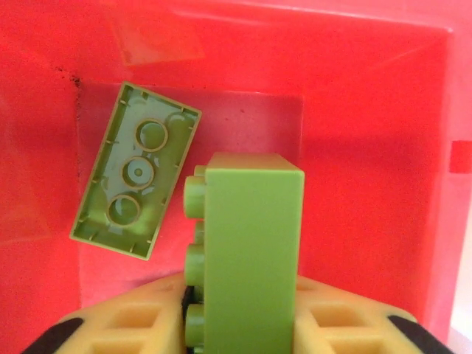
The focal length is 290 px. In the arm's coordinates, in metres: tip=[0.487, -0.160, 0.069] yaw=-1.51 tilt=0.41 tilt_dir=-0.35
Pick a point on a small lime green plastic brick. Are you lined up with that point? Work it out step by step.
Small lime green plastic brick: pixel (246, 195)
Going straight down, the gripper lands at: (234, 287)
Error right in the image ≈ -0.004 m
Error up in the image ≈ 0.034 m
Image right, in the arm's axes = (cos(yaw), sin(yaw)) = (cos(-1.51), sin(-1.51)) = (0.061, -0.998)
Image up, in the arm's axes = (-sin(yaw), cos(yaw)) = (0.998, 0.061)
Move = error right * image right + error up * image up = -0.004 * (0.061, -0.998) + 0.034 * (0.998, 0.061) = (0.034, 0.006) m
New position = tip + move = (0.487, -0.160) + (0.034, 0.006) = (0.521, -0.154) m
Length of the move = sqrt(0.034^2 + 0.006^2) = 0.035 m
Lined up (within 0.02 m)? 0.035 >= 0.02, so no
